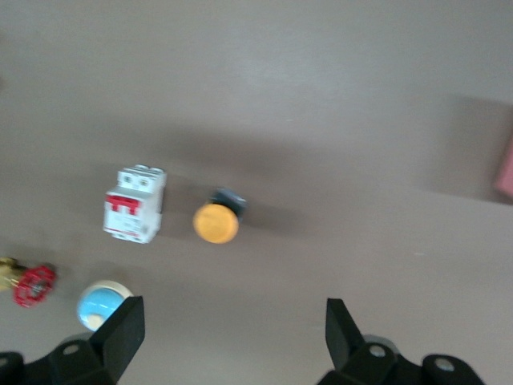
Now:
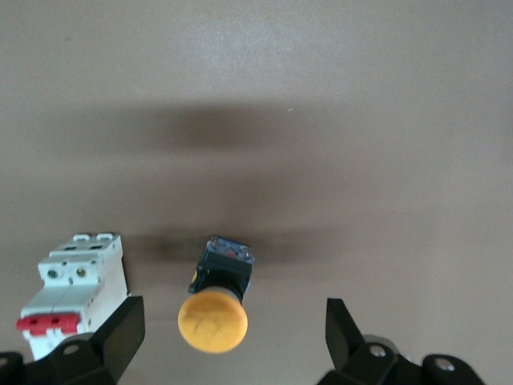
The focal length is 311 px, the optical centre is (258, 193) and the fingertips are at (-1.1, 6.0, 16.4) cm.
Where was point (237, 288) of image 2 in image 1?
[234, 211]
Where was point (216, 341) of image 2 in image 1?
[216, 233]
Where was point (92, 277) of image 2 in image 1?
[150, 187]
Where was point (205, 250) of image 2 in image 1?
[216, 191]
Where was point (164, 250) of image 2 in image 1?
[190, 190]
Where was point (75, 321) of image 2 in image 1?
[139, 205]
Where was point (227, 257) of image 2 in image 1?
[230, 199]
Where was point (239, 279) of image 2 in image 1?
[236, 210]
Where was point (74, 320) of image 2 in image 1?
[138, 204]
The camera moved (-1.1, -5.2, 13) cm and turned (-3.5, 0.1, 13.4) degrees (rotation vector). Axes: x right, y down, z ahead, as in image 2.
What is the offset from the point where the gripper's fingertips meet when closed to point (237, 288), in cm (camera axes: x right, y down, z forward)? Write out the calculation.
In image 1: (234, 211)
Lens distortion: small
Corrected for the turn = (234, 211) rotated by (3.5, -0.1, -13.4) degrees = (236, 197)
Disparity in y = 197 - 288 = -91 px
Pixels from centre = 197 - 193 = 4 px
Depth = (focal length * move down - pixels from centre * move ahead) / disparity = (311 * (-5.2) - 4 * 13) / (-91) = (-1617.2 - 52) / (-91) = -1669.2 / (-91) = 18.3 cm
Right of the camera = (x - centre x) * depth / focal length = (237 - 258) * 18.3 / 311 = -1.2 cm
Down from the camera = (y - centre y) * depth / focal length = (288 - 193) * 18.3 / 311 = 5.6 cm
From the fingertips = (right, down, depth) - fingertips = (-1.2, 5.6, 18.3) - (-1.1, 6.0, 16.4) = (-0.1, -0.4, 1.9) cm
Would closing now pinch that exact spot? no
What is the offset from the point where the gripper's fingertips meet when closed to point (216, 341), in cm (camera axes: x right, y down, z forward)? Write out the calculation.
In image 1: (216, 233)
Lens distortion: small
Corrected for the turn = (216, 233) rotated by (3.5, -0.1, -13.4) degrees = (224, 223)
Disparity in y = 223 - 341 = -118 px
Pixels from centre = 223 - 193 = 30 px
Depth = (focal length * move down - pixels from centre * move ahead) / disparity = (311 * (-5.2) - 30 * 13) / (-118) = (-1617.2 - 390) / (-118) = -2007.2 / (-118) = 17.0 cm
Right of the camera = (x - centre x) * depth / focal length = (216 - 258) * 17.0 / 311 = -2.3 cm
Down from the camera = (y - centre y) * depth / focal length = (341 - 193) * 17.0 / 311 = 8.1 cm
From the fingertips = (right, down, depth) - fingertips = (-2.3, 8.1, 17.0) - (-1.1, 6.0, 16.4) = (-1.2, 2.1, 0.6) cm
Would closing now pinch that exact spot? no
